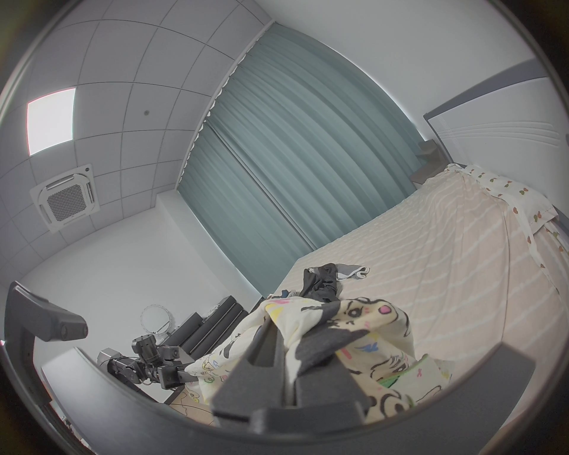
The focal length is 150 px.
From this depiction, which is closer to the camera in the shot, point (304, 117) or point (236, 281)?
point (304, 117)

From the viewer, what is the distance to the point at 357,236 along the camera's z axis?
50.30 inches

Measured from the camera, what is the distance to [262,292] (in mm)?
2846

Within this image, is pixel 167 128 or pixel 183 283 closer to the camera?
pixel 167 128

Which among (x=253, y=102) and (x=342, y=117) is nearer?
(x=342, y=117)

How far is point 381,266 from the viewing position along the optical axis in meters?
0.720

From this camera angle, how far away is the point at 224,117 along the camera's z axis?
1.773 metres

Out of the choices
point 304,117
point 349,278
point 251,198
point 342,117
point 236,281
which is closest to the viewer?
point 349,278

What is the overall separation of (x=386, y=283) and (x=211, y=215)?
2732 mm

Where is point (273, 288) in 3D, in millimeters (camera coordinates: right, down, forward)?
(-205, 1096, 2666)

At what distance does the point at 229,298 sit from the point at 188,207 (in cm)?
197.8

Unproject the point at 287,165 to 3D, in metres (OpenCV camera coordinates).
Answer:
(0.030, -0.730, 1.721)

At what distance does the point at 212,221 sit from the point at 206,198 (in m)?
0.437

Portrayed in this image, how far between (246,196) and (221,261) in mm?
1412

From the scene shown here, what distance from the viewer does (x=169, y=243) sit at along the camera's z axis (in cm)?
250.0

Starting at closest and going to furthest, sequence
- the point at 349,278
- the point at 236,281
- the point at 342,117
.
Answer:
the point at 349,278
the point at 342,117
the point at 236,281

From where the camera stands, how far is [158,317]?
1.752 m

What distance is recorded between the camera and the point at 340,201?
1634mm

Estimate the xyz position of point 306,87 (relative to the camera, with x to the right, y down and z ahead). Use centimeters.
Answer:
(23.8, -148.4, 126.5)

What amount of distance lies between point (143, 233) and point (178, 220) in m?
0.744

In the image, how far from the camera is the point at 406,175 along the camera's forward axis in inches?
49.99

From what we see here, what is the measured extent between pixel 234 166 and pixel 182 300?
2332 millimetres

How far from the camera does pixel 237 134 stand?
1803mm
